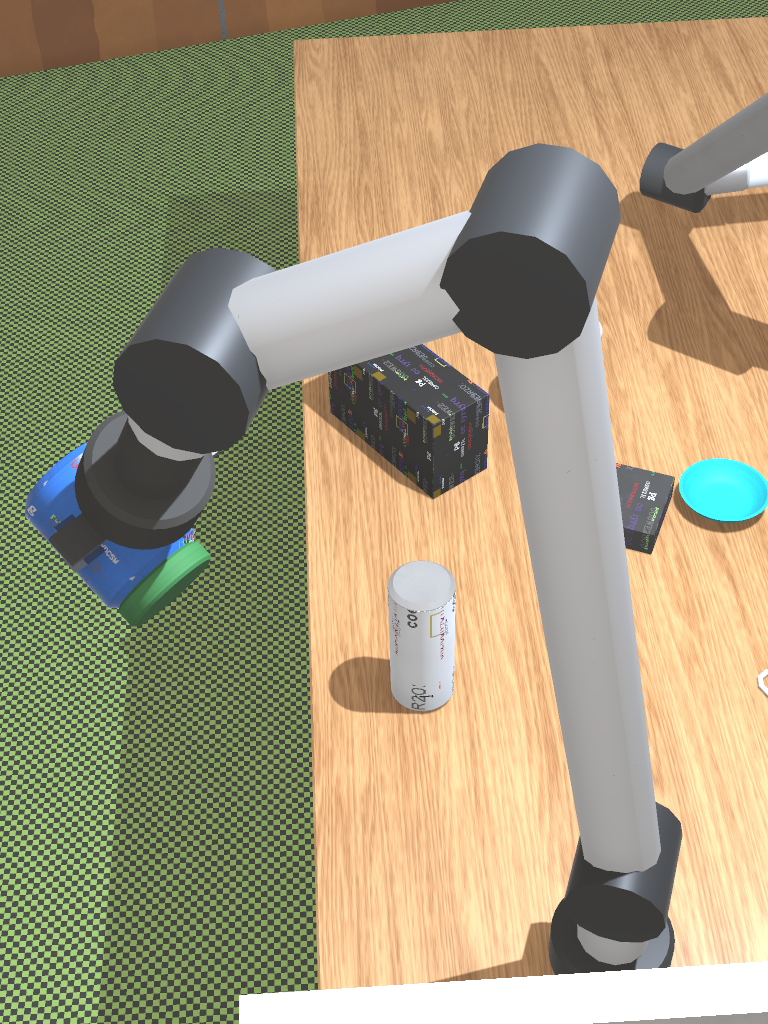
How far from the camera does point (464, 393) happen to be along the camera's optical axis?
1355mm

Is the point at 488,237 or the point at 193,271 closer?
the point at 488,237

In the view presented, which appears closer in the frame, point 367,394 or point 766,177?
point 367,394

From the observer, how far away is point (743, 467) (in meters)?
1.39

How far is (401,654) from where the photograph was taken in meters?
1.17

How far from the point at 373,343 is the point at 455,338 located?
92.1 cm

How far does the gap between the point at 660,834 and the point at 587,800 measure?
0.09 meters

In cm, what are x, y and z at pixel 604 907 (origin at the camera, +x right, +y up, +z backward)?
(14.3, -25.6, -94.5)

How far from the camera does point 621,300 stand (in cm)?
160.7

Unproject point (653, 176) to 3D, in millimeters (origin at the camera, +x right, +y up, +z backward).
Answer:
(295, 368, -1601)

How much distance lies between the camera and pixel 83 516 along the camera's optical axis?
814 mm

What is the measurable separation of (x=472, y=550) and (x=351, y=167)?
669 mm

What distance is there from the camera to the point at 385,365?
1.39 meters

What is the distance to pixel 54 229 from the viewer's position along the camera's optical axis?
301.9 centimetres

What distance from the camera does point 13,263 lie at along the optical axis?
9.636 ft

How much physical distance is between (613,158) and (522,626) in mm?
776

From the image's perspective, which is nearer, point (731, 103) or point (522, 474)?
point (522, 474)
